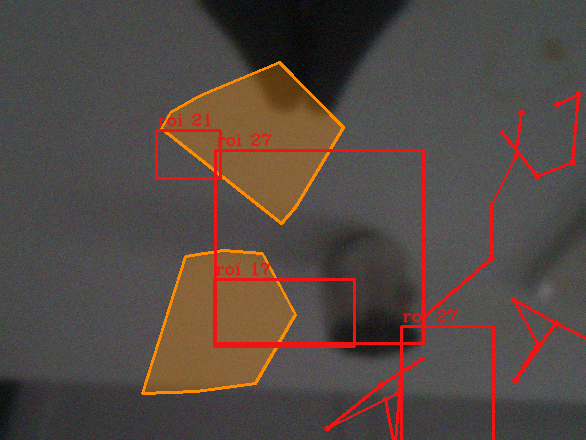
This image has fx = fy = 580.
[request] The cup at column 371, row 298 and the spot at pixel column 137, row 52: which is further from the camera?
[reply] The cup at column 371, row 298.
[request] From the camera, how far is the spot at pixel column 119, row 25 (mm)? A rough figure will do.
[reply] 308mm.
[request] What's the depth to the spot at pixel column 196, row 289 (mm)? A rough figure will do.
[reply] 532mm.
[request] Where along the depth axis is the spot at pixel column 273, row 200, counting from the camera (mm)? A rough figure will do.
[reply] 427mm.
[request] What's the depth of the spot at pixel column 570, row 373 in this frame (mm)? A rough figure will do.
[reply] 698mm.
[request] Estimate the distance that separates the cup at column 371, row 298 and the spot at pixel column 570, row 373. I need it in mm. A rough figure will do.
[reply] 415mm.
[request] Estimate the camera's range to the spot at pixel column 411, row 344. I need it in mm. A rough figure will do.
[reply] 436mm.
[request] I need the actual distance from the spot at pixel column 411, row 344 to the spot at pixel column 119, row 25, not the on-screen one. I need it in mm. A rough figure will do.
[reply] 294mm.
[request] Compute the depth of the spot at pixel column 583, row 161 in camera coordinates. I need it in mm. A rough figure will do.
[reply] 390mm.
